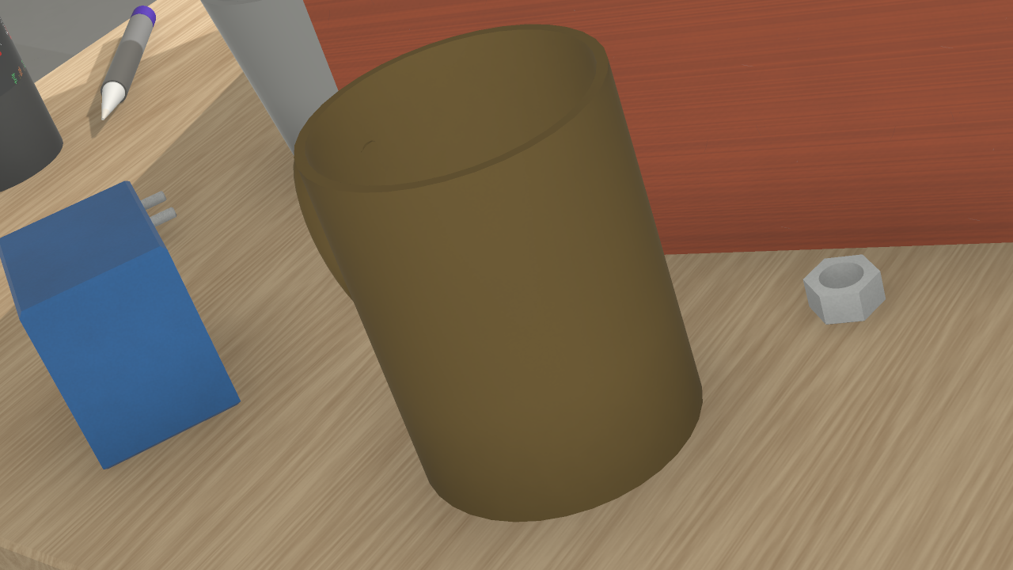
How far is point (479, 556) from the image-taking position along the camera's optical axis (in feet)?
1.353

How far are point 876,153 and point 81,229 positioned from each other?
0.250m

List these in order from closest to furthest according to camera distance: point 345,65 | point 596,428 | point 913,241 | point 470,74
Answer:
point 596,428, point 470,74, point 913,241, point 345,65

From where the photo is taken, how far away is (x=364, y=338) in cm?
51.9

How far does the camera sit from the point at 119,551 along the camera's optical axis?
461 millimetres

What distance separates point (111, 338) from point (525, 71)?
155mm

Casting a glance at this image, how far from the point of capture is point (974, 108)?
437mm

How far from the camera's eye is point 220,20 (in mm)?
590

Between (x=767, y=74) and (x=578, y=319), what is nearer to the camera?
(x=578, y=319)

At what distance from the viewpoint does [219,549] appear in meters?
0.447

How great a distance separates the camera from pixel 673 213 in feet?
1.628

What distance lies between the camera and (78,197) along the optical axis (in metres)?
0.685

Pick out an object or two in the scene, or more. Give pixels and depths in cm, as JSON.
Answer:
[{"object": "nut", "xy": [844, 289], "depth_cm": 44.5}, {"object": "marker", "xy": [127, 58], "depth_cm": 78.2}]

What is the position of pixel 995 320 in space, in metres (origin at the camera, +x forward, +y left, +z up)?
(0.431, -0.135, -0.010)

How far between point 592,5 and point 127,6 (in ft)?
9.246

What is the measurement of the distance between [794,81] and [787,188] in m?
0.038

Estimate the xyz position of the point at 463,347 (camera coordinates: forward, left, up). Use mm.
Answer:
(388, 11, -15)

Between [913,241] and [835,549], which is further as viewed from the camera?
[913,241]
